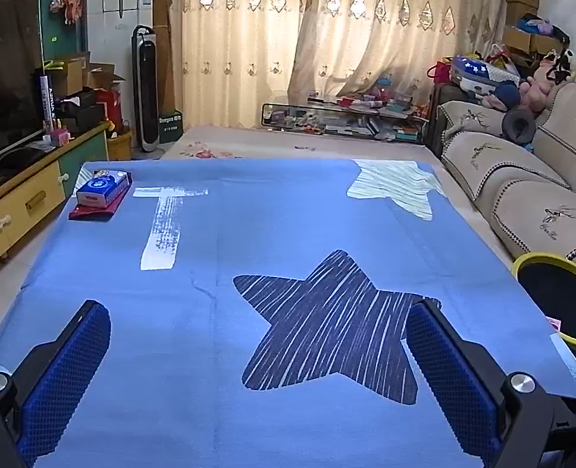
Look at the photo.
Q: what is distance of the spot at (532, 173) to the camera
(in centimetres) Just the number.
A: 157
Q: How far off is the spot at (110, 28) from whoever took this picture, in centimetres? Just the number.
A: 211
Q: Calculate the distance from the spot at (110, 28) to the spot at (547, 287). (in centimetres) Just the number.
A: 283
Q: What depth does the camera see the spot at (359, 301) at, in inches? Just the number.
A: 15
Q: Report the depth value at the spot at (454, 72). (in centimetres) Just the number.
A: 230
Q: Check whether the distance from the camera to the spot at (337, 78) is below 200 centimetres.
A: nope
